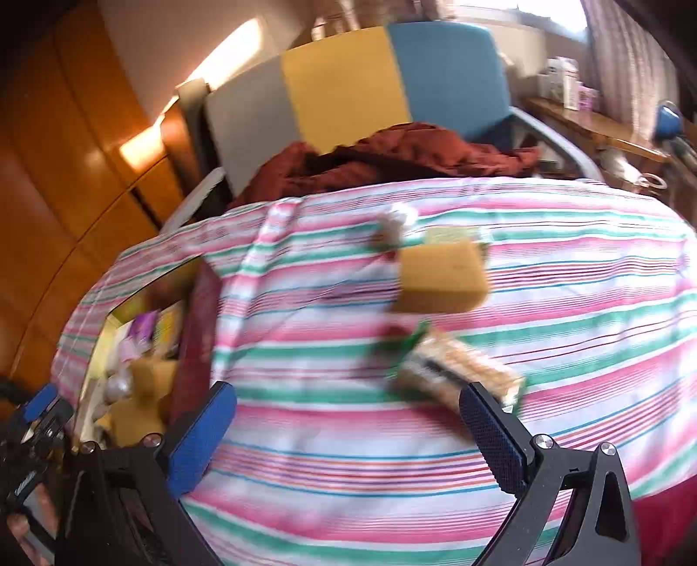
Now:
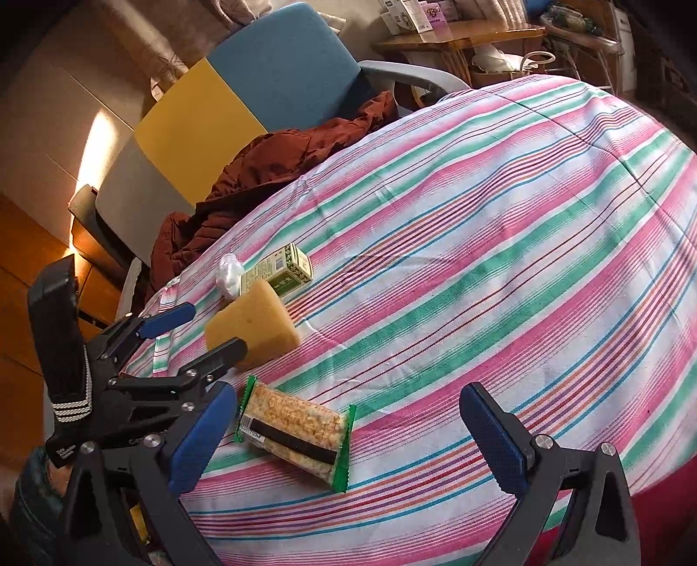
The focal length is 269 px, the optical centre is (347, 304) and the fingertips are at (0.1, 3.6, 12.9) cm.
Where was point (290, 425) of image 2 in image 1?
[475, 373]
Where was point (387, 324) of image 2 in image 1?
[548, 324]
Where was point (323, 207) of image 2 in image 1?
[496, 214]
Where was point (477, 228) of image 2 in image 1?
[610, 289]
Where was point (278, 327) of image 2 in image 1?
[482, 285]
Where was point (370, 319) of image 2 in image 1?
[537, 315]
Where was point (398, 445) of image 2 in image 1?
[550, 415]
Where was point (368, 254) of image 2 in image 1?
[536, 268]
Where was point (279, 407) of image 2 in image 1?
[462, 355]
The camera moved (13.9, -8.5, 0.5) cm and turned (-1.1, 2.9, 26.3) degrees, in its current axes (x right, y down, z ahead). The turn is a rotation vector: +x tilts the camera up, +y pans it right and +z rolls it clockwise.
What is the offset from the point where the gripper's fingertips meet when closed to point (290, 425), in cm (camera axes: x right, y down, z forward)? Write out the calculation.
Same point in image 1: (475, 373)
Lens distortion: too large to triangulate
Estimated depth ≈ 17.9 cm
Right of the camera ≈ -4.2 cm
Down from the camera ≈ 8.8 cm
Offset = (right, down, depth) - fingertips = (-4.2, 8.8, 17.9) - (0.1, 3.6, 12.9) = (-4.3, 5.2, 5.0) cm
If I closed now, would that point be between the fingertips? no
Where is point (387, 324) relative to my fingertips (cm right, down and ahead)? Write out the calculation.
Same point in image 1: (548, 324)
Lens distortion: too large to triangulate
Estimated depth ≈ 20.5 cm
Right of the camera = (x - centre x) · depth / focal length = (387 - 347) · 20.5 / 269 = 3.0 cm
Down from the camera = (y - centre y) · depth / focal length = (324 - 304) · 20.5 / 269 = 1.5 cm
Offset = (right, down, depth) - fingertips = (3.0, 1.5, 20.5) - (0.1, 3.6, 12.9) = (2.9, -2.1, 7.6) cm
If I closed now, would that point be between the fingertips? no
